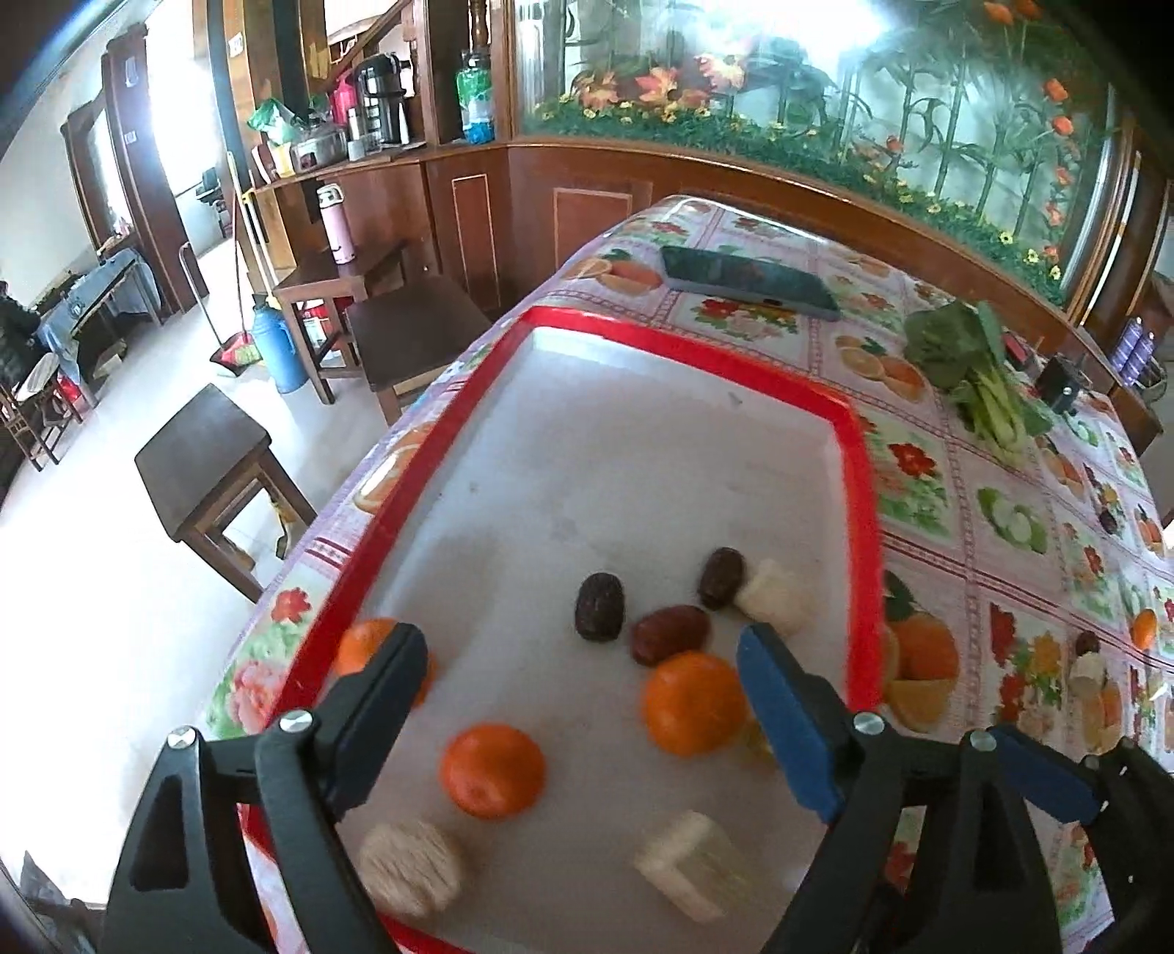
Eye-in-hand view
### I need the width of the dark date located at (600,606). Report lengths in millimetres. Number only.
19

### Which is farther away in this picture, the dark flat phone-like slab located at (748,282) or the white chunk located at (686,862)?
dark flat phone-like slab

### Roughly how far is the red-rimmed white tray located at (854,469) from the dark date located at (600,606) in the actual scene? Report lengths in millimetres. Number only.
153

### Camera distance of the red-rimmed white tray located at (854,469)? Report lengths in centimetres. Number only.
20.5

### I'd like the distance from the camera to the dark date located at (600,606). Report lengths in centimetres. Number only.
16.2

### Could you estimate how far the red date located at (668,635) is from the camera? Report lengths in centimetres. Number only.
15.5

